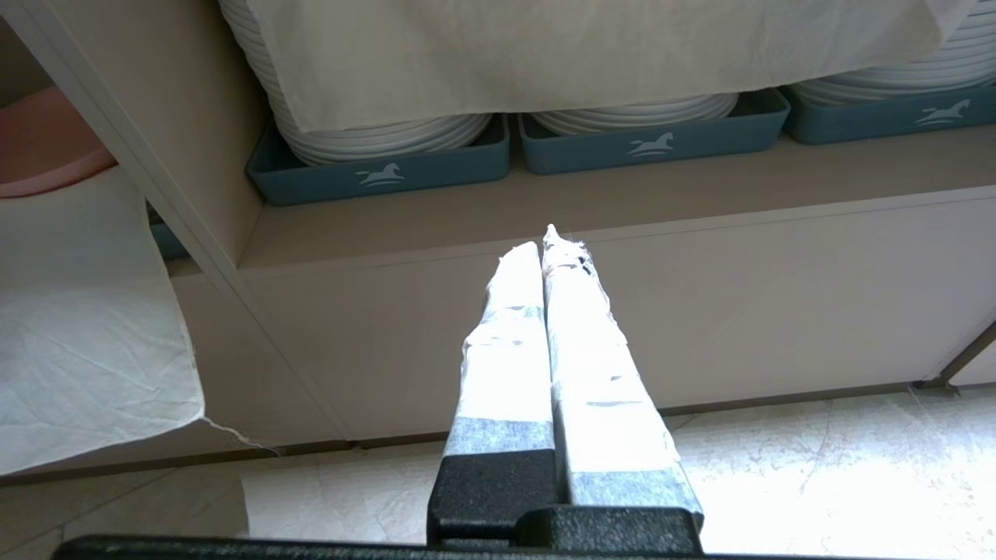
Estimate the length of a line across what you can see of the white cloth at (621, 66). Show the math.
Actual span ≈ 48.5 cm
Endpoints: (275, 66), (873, 66)
Apparent span = 873 - 275 = 598 px
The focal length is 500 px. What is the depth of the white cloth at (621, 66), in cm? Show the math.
Distance = focal length * actual span / apparent span = 500 * 48.5 / 598 = 40.6 cm
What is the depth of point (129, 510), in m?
0.728
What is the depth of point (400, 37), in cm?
37.1
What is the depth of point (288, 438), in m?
0.695
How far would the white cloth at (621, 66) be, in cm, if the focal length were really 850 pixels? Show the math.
Distance = focal length * actual span / apparent span = 850 * 48.5 / 598 = 68.9 cm
